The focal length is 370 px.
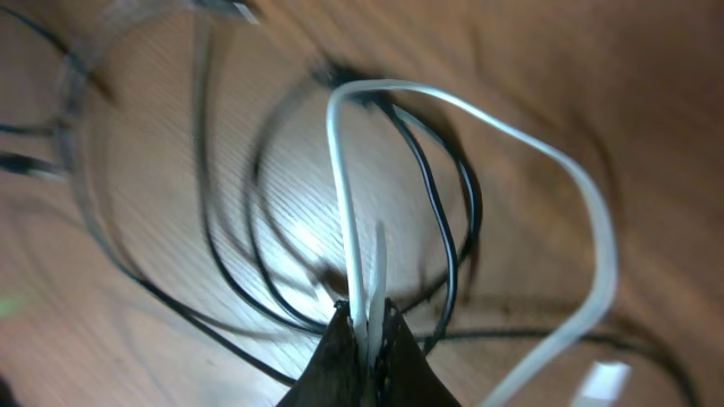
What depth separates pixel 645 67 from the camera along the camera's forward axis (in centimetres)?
15.8

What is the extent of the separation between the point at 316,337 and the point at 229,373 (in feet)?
0.245

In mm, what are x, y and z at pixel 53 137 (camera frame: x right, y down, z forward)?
(-215, -45, 256)

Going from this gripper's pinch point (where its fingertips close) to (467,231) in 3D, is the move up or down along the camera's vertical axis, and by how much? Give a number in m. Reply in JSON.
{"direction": "up", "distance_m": 0.020}

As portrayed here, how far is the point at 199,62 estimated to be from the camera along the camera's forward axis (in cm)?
21.5

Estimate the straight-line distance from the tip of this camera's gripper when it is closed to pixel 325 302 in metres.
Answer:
0.128

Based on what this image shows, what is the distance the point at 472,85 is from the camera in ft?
0.583

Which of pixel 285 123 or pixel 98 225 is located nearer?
pixel 285 123

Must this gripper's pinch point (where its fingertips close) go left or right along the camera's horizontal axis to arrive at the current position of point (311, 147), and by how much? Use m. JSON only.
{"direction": "left", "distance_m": 0.026}

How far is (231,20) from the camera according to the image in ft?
0.674

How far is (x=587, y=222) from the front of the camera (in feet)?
0.571

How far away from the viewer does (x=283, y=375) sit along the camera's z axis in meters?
0.236

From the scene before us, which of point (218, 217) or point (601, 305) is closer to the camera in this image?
point (601, 305)

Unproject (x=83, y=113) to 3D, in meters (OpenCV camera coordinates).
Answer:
(-0.186, -0.060, 0.245)

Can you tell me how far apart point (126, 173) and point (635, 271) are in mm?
300

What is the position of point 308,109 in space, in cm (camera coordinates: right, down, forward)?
(-2.8, -5.1, 20.2)

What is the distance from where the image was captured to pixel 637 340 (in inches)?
6.95

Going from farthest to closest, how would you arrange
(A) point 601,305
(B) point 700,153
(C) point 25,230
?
(C) point 25,230 → (A) point 601,305 → (B) point 700,153

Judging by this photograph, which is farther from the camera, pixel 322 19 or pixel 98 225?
pixel 98 225

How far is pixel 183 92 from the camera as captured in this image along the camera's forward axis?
0.725 ft

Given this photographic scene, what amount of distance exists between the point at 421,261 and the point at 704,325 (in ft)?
0.431

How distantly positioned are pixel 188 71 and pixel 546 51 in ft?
0.640

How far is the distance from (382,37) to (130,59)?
16.1 centimetres

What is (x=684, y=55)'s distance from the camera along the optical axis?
0.153 metres

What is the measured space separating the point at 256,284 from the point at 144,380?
133 millimetres

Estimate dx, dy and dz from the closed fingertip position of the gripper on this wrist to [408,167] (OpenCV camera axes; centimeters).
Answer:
(2.6, -5.3, 9.8)

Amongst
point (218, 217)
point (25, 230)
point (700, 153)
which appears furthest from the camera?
point (25, 230)
